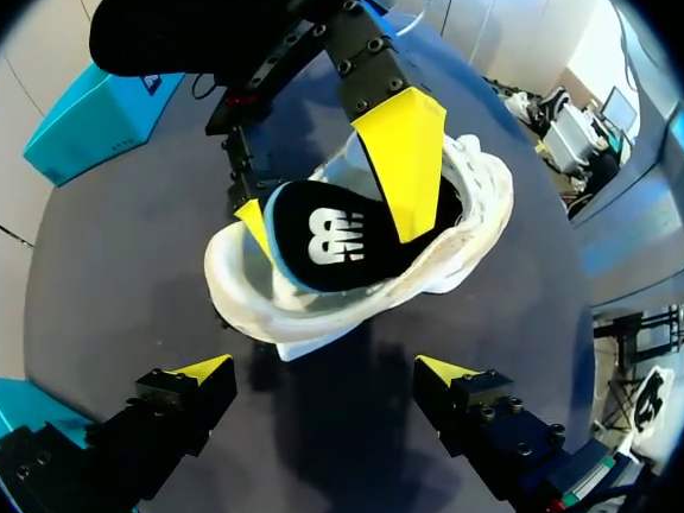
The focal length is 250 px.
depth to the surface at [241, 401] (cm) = 17.6
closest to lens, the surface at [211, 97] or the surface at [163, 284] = surface at [163, 284]
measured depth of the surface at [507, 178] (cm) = 19.6
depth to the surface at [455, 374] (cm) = 7.6
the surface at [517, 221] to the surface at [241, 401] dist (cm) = 35.6
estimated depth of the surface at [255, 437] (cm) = 16.6
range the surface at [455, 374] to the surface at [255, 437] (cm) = 18.4
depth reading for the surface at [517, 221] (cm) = 25.5
